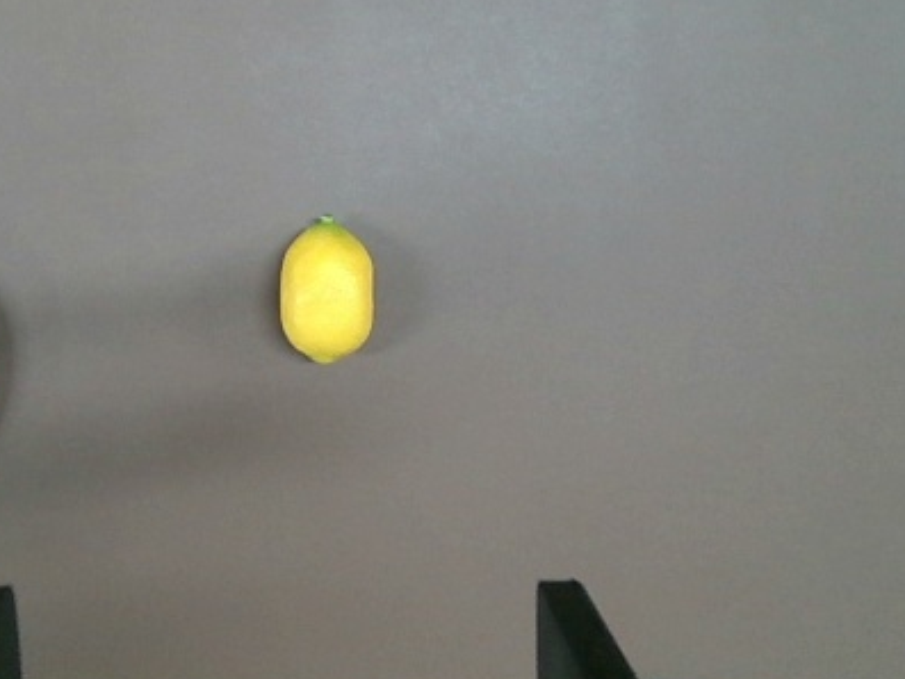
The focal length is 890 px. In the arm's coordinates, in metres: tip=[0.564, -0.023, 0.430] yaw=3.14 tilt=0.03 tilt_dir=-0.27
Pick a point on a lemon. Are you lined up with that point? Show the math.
Lemon: pixel (324, 265)
Going straight down, the gripper lands at: (329, 305)
Error right in the picture ≈ -0.002 m
Error up in the picture ≈ 0.024 m
Picture right, in the arm's axes = (cos(yaw), sin(yaw)) = (cos(3.14), sin(3.14)) = (-1.000, 0.002)
Picture up, in the arm's axes = (-sin(yaw), cos(yaw)) = (-0.002, -1.000)
Move = error right × picture right + error up × picture up = -0.002 × (-1.000, 0.002) + 0.024 × (-0.002, -1.000) = (0.002, -0.024) m
Target = tip + move = (0.564, -0.023) + (0.002, -0.024) = (0.566, -0.047) m
Distance to move = √(0.002² + (-0.024)²) = 0.024 m
Lined up (within 0.02 m)? 0.024 ≥ 0.02, so no
